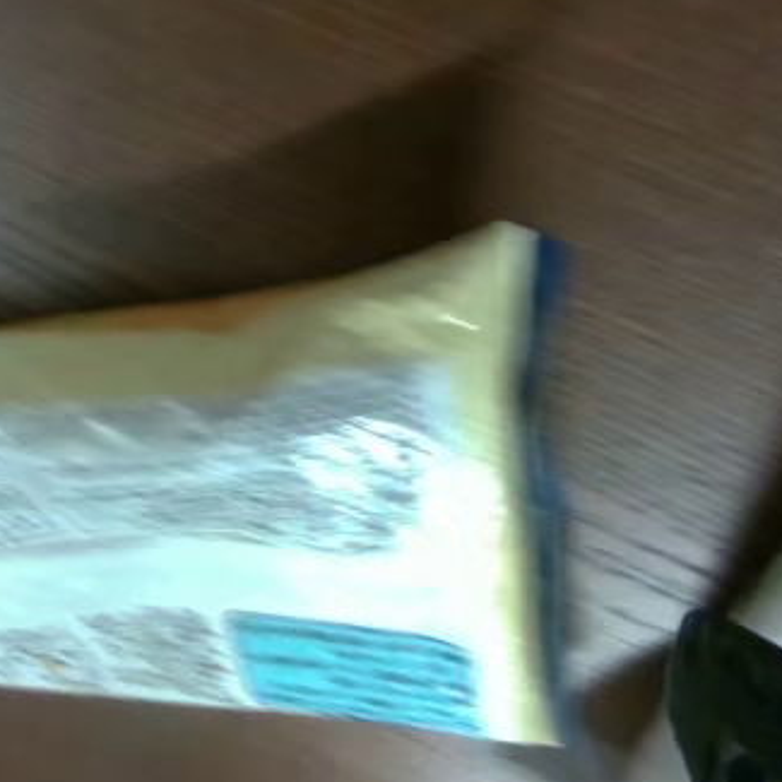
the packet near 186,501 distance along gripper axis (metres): 0.067
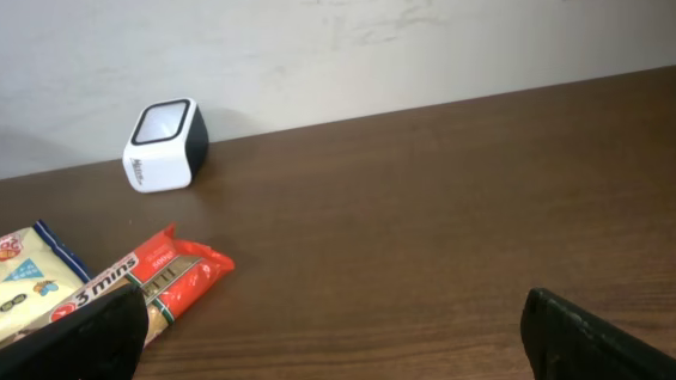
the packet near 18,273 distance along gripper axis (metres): 0.216
